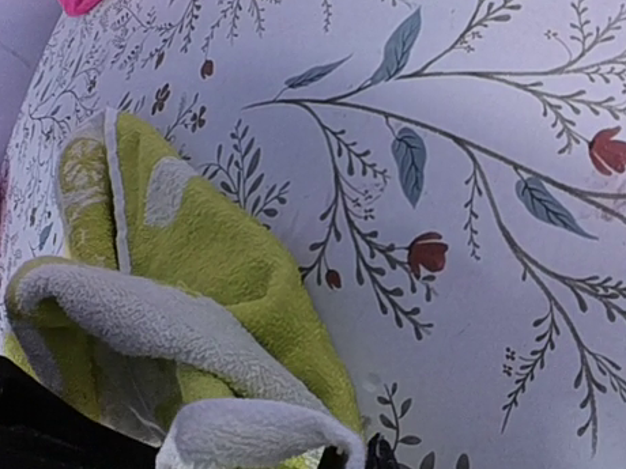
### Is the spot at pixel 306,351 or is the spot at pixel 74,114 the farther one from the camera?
spot at pixel 74,114

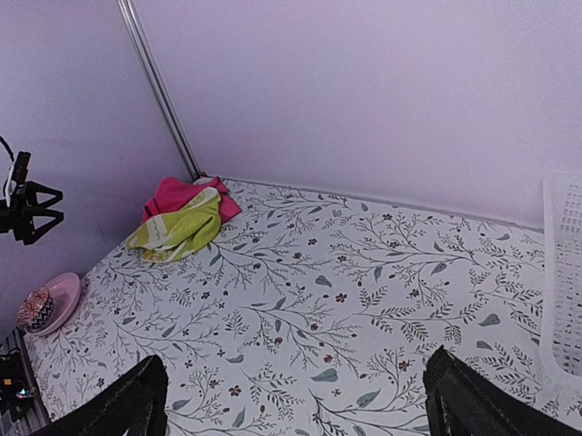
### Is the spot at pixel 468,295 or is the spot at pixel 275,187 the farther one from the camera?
spot at pixel 275,187

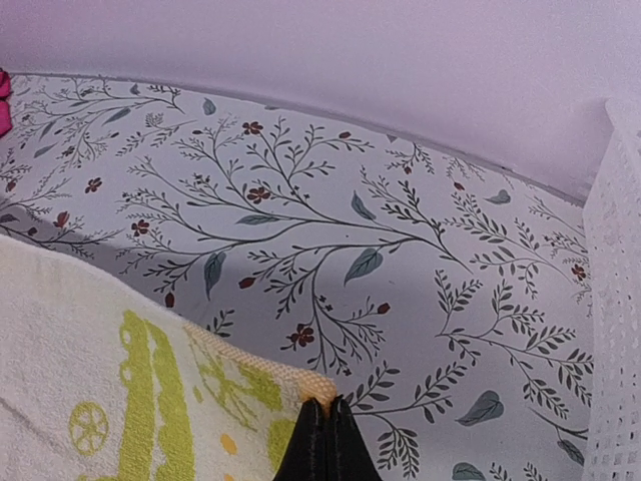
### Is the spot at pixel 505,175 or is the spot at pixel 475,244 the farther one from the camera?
spot at pixel 505,175

